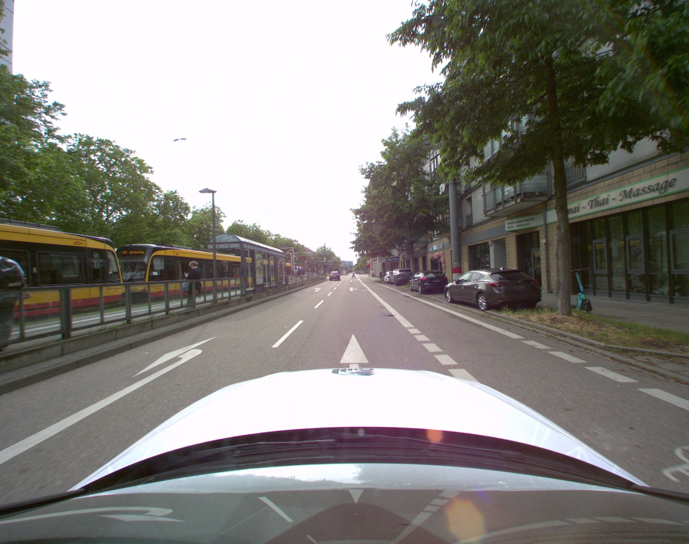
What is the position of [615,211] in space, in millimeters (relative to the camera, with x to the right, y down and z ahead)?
(9092, -2005, 8805)

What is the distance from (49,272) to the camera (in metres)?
9.85

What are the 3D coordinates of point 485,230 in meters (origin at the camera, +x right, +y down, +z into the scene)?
(9.10, -2.60, 17.20)

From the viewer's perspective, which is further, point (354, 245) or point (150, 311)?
point (354, 245)

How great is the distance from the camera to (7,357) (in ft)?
12.5

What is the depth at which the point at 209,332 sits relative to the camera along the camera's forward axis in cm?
649

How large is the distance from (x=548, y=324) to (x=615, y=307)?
3.52 meters

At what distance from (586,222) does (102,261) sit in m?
21.2

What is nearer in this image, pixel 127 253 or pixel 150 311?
pixel 150 311

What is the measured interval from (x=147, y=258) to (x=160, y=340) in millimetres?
11417

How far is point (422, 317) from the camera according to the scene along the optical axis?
26.9ft

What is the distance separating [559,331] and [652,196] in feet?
20.1

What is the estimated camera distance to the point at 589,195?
9.72m

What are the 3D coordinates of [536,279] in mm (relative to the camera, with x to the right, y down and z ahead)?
(6080, 305, 8399)

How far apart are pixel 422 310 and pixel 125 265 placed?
17053 mm

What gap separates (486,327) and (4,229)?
48.8 feet

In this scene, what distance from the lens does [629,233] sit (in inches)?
364

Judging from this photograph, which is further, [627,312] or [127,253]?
[127,253]

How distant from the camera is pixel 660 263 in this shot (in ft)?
27.4

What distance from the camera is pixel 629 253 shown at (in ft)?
28.9

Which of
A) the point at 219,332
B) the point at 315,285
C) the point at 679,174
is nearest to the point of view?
the point at 219,332

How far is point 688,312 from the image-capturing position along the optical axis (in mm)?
6428

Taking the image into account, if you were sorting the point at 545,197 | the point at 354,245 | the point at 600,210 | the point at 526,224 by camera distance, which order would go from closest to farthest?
the point at 600,210, the point at 545,197, the point at 526,224, the point at 354,245
